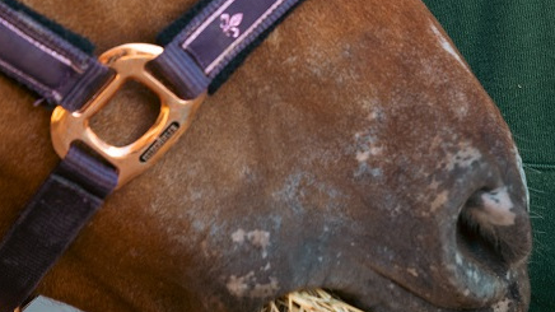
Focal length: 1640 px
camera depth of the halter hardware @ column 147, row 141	660 mm.
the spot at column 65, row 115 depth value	662 mm.
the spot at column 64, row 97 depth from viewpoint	661 mm.
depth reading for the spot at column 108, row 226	675 mm.
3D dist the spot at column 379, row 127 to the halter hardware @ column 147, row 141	96 mm.
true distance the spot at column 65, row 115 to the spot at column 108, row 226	51 mm.
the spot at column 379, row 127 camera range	679 mm.
